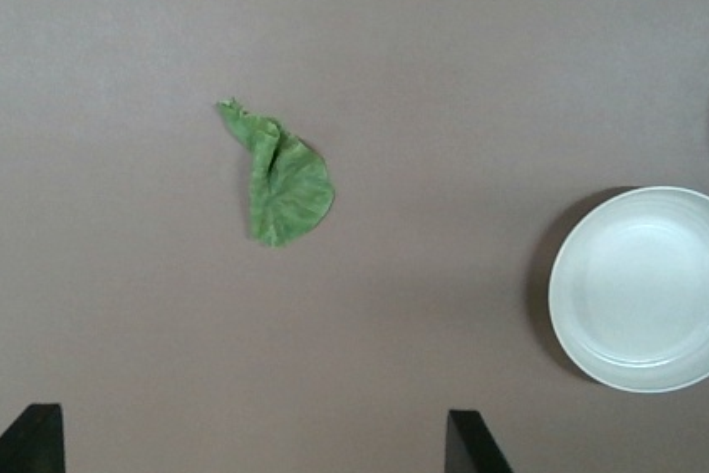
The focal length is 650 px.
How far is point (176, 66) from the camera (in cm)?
60.9
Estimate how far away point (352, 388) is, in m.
0.644
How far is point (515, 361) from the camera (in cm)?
63.6
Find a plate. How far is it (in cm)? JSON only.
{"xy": [654, 282], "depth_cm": 61.6}
